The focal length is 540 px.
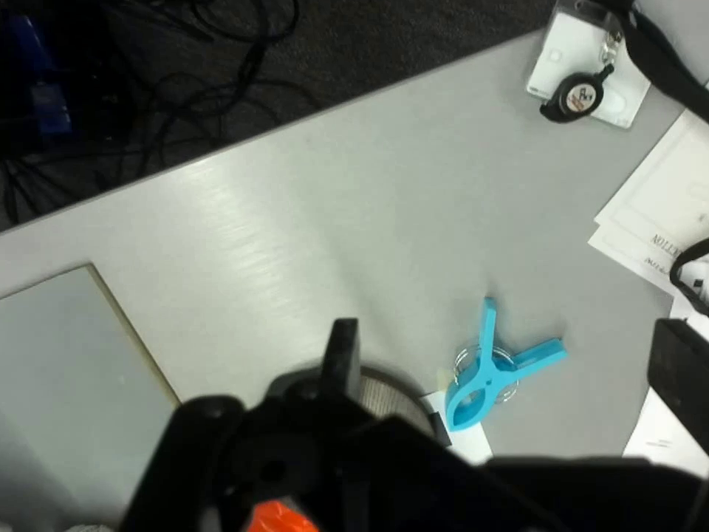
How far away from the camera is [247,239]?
44.3cm

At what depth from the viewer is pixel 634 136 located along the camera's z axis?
1.247ft

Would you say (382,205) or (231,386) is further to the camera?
(231,386)

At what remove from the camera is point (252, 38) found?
110.6 cm

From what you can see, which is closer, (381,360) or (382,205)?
(382,205)

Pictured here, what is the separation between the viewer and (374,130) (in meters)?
0.401

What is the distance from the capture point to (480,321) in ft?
1.470

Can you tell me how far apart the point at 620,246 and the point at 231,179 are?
12.08 inches

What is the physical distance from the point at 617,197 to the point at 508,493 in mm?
375

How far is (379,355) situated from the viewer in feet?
1.535

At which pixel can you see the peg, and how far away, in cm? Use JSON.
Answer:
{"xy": [487, 374], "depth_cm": 44.2}

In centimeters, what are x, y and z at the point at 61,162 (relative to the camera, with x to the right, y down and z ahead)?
(-63.2, -22.5, 123.2)

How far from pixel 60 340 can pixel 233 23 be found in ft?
2.681

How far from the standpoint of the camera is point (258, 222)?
43.7 centimetres

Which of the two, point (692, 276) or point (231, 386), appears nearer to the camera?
point (692, 276)

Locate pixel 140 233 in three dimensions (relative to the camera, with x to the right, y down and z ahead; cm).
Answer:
(-17.1, -2.6, 45.1)

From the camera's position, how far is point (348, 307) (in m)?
0.455

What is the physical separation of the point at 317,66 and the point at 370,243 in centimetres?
78.6
